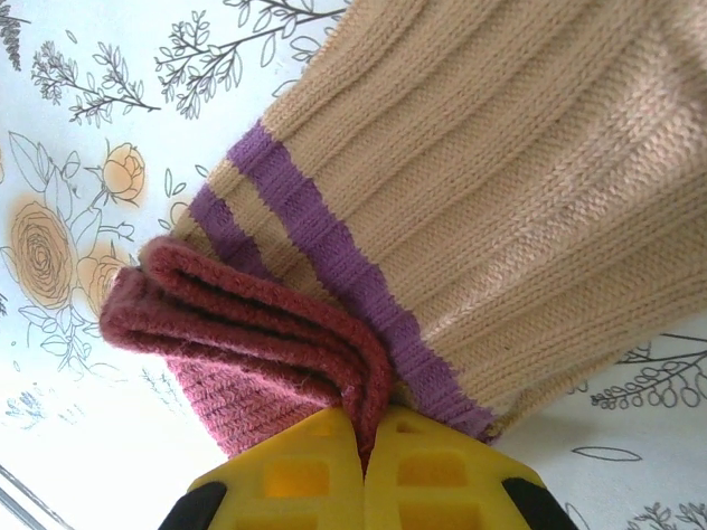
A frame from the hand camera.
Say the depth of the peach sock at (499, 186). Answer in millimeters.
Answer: Maybe 69 millimeters.
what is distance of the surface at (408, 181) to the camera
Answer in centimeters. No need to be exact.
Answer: It's 8 centimeters away.
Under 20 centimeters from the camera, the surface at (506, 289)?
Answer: Yes.
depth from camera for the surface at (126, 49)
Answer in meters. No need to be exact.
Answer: The depth is 0.12 meters.
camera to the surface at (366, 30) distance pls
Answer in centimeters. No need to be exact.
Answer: Looks like 7 centimeters.
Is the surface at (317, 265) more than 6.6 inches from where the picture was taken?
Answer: No.
